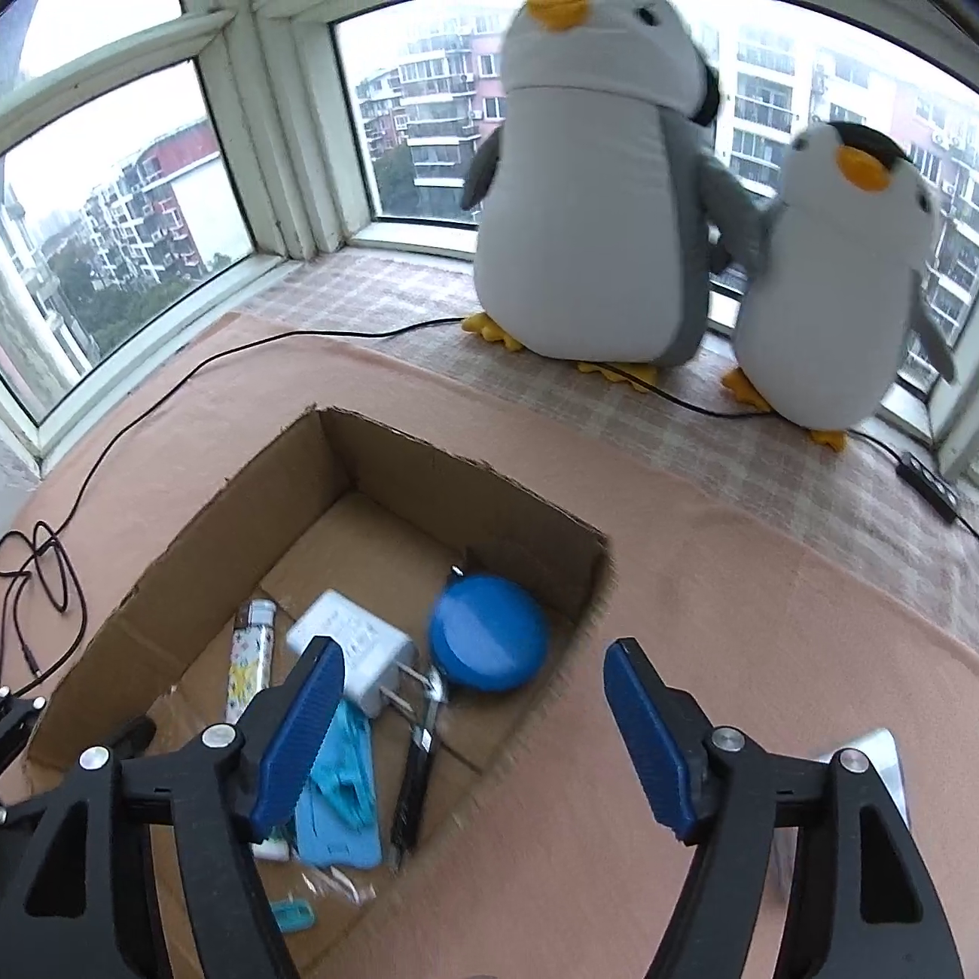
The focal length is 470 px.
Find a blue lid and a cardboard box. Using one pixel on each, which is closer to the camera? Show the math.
Blue lid: pixel (489, 637), depth ≈ 18.3 cm
Cardboard box: pixel (346, 504), depth ≈ 25.8 cm
Compare the depths: 18.3 < 25.8
Closer to the camera: blue lid
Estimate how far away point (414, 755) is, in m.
0.168
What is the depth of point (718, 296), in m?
0.329
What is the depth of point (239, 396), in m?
0.342
